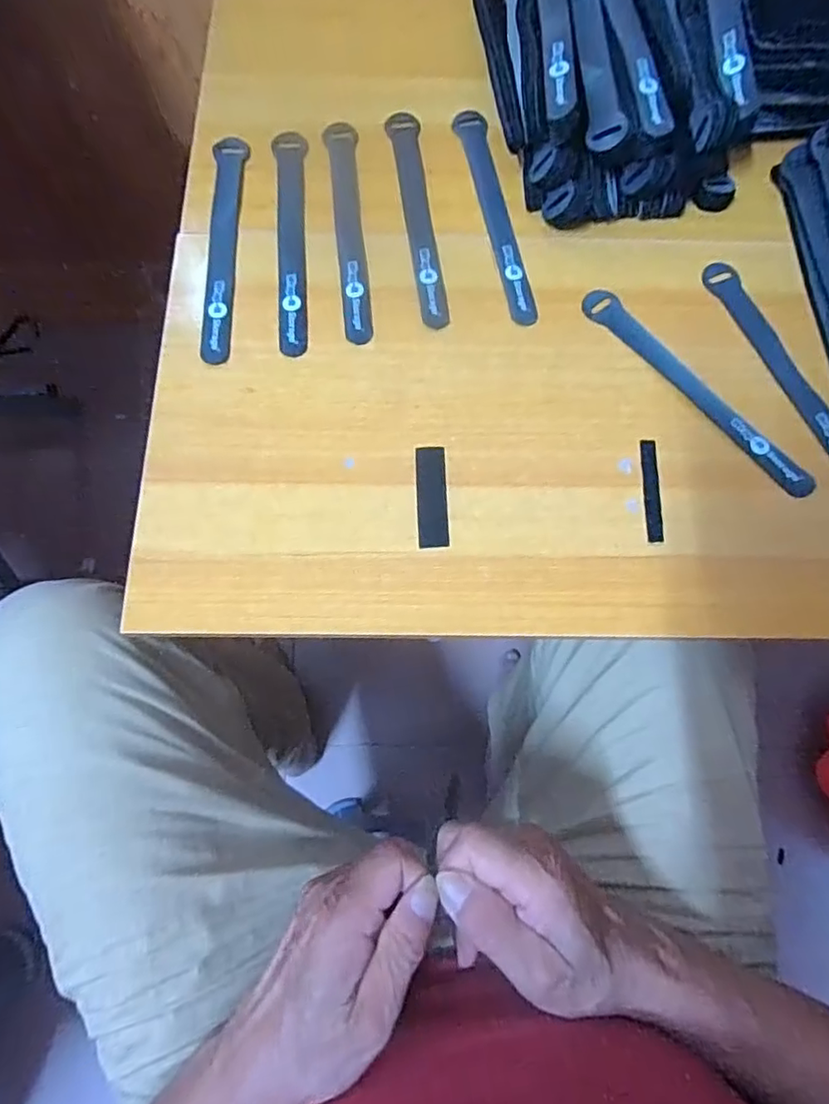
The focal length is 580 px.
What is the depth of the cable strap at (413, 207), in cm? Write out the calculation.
Edges: (399, 112), (442, 329)
Physical span ~ 16.5 cm
Span in pixels = sqrt((442 - 399)**2 + (329 - 112)**2) = 221 px
Distance from the camera = focal length * physical span / span in pixels = 580 * 16.5 / 221 = 43.3 cm
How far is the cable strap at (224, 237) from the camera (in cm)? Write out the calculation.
Edges: (233, 136), (217, 365)
Physical span ~ 16.9 cm
Span in pixels = sqrt((233 - 217)**2 + (365 - 136)**2) = 230 px
Distance from the camera = focal length * physical span / span in pixels = 580 * 16.9 / 230 = 42.6 cm
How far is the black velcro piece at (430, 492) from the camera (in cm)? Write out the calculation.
Edges: (429, 446), (434, 549)
Physical span ~ 6.7 cm
Span in pixels = sqrt((434 - 429)**2 + (549 - 446)**2) = 103 px
Distance from the camera = focal length * physical span / span in pixels = 580 * 6.7 / 103 = 37.7 cm
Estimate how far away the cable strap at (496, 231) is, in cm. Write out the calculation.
Edges: (465, 111), (531, 325)
Physical span ~ 16.8 cm
Span in pixels = sqrt((531 - 465)**2 + (325 - 111)**2) = 224 px
Distance from the camera = focal length * physical span / span in pixels = 580 * 16.8 / 224 = 43.5 cm
